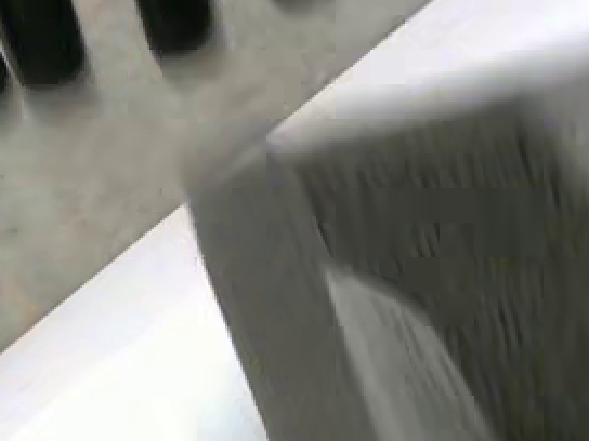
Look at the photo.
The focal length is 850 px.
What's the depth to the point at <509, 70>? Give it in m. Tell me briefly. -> The point at <509, 70> lies at roughly 0.381 metres from the camera.
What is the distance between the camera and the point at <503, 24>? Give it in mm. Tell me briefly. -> The range from the camera to the point at <503, 24> is 432 millimetres.
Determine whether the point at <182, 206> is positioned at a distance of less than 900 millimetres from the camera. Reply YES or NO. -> YES
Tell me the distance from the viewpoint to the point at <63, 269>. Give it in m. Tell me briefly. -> Measured from the camera, the point at <63, 269> is 0.559 metres away.
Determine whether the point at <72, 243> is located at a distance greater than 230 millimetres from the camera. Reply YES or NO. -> YES
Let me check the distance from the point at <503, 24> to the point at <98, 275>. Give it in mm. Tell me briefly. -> Between the point at <503, 24> and the point at <98, 275>, the distance is 297 millimetres.
